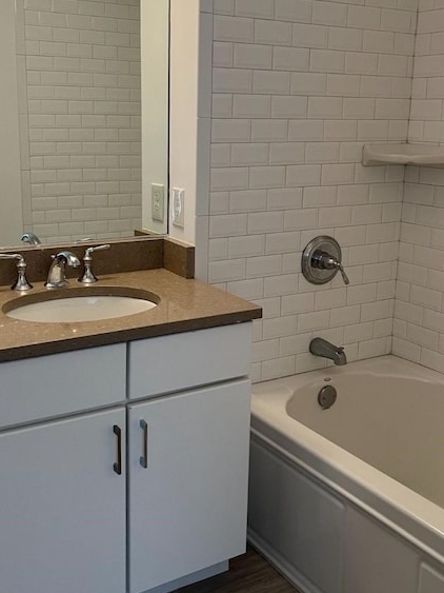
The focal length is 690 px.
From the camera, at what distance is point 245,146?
2.28m

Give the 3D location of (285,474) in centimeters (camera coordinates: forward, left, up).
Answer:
(217, -19, -54)

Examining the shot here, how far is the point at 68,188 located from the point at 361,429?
139cm

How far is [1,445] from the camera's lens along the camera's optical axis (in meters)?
1.63

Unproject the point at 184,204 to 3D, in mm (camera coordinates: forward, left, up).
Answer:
(2289, 124, 305)

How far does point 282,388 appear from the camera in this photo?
2.49 m

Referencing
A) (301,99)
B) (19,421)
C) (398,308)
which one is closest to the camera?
(19,421)

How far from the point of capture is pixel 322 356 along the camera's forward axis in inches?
103

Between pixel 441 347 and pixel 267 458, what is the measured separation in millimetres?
872

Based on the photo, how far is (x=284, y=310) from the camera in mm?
2542

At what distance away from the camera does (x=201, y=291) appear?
2.12 metres

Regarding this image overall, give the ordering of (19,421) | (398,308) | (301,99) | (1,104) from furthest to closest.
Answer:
(398,308) → (301,99) → (1,104) → (19,421)

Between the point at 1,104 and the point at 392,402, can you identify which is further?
the point at 392,402

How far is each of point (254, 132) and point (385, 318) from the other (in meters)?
1.01

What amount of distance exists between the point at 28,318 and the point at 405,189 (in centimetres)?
156

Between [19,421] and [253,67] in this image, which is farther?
[253,67]

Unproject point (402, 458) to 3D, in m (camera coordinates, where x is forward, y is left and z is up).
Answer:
(2.64, -0.67, -0.60)

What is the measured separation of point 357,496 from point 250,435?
1.62 ft

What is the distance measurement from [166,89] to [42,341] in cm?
106

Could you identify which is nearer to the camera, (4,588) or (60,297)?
(4,588)

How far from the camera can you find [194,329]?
1.85 metres

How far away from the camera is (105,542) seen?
185 centimetres

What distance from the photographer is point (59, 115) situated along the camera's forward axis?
213cm
